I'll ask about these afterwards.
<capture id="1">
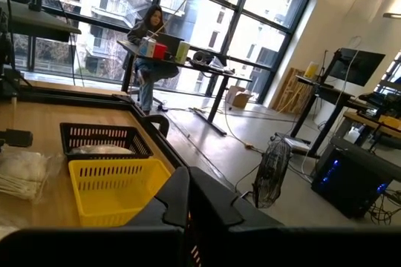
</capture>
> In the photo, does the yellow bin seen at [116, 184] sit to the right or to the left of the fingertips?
Left.
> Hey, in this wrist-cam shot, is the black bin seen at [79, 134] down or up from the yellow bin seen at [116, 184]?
Up.
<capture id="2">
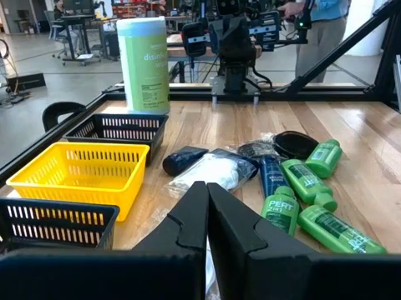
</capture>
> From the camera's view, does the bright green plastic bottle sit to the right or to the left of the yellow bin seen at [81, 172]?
Right.
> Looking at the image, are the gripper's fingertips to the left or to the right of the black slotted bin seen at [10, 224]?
Right.
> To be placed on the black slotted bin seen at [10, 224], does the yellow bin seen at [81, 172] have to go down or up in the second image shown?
Down.
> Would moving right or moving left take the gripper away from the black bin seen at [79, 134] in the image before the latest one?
Right.
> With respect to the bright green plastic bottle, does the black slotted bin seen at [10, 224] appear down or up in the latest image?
Down.
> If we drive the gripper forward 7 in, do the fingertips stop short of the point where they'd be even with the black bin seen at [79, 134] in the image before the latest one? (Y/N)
Y.
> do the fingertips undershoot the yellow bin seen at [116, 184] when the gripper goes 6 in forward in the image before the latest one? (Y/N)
Y.
